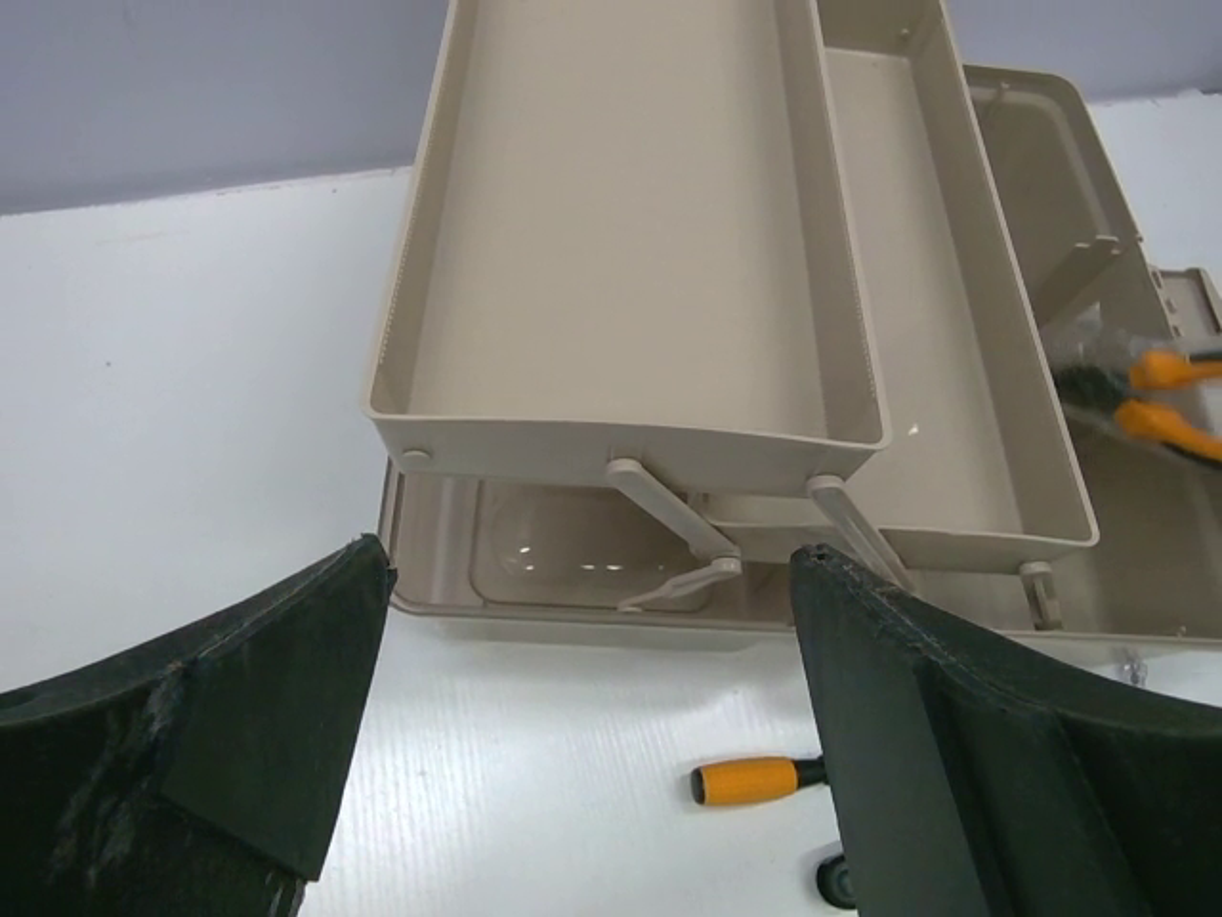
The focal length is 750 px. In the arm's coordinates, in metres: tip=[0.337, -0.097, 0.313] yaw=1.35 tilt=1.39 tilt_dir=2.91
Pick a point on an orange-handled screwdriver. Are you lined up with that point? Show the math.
Orange-handled screwdriver: at (745, 782)
Going straight down, the gripper lands at: (547, 767)
Offset right in the image ~ 0.104 m
Offset up in the image ~ -0.008 m
Image right, in the arm's axes = (cos(yaw), sin(yaw)) = (cos(1.35), sin(1.35)) = (0.219, 0.976)
Image up, in the arm's axes = (-sin(yaw), cos(yaw)) = (-0.976, 0.219)
Move = offset right * image right + offset up * image up = 0.104 * (0.219, 0.976) + (-0.008) * (-0.976, 0.219) = (0.031, 0.100) m
Goal = tip + move = (0.337, -0.097) + (0.031, 0.100) = (0.368, 0.003) m
Length of the move = sqrt(0.031**2 + 0.100**2) = 0.105 m
Lined up (within 0.02 m)? 0.105 >= 0.02, so no
